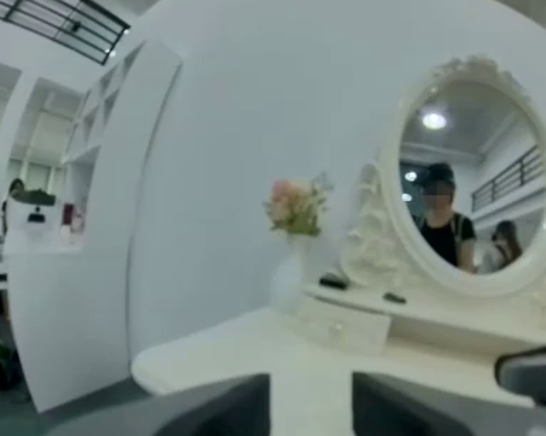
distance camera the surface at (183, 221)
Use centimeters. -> 87.4 cm
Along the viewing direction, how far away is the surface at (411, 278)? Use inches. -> 16.6 in
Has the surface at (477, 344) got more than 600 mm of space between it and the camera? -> no
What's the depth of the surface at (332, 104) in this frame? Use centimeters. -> 64.4 cm
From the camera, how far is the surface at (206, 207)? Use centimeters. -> 82.1 cm
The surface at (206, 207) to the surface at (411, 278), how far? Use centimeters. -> 72.3 cm
